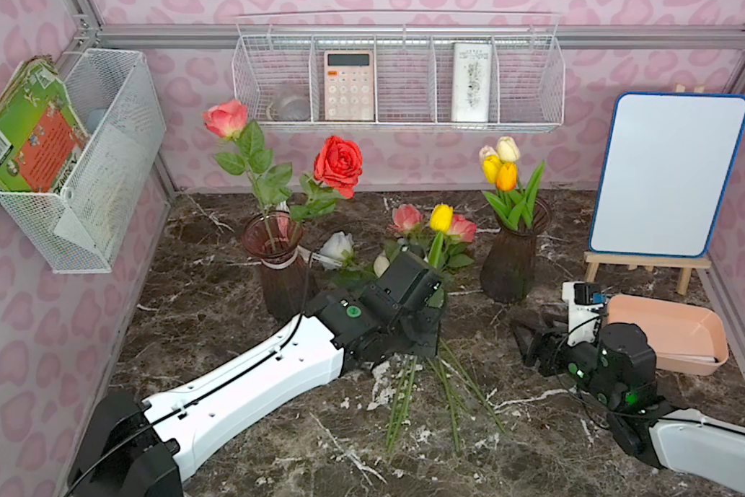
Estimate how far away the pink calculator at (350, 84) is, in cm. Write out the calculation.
Edge pixels: (350, 48), (350, 121)
Real size: about 12.7 cm
Apparent size = 121 - 48 = 73 px
Focal length: about 540 px
Distance = focal length * real size / apparent size = 540 * 12.7 / 73 = 93.9 cm
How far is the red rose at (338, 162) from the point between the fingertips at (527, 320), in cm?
40.4
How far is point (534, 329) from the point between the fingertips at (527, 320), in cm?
8.3
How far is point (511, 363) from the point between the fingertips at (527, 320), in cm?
11.7
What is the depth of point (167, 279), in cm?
108.6
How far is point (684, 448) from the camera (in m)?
0.60
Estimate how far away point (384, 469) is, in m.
0.84
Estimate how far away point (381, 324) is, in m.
0.57
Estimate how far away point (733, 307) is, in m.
1.08
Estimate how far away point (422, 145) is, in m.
1.19
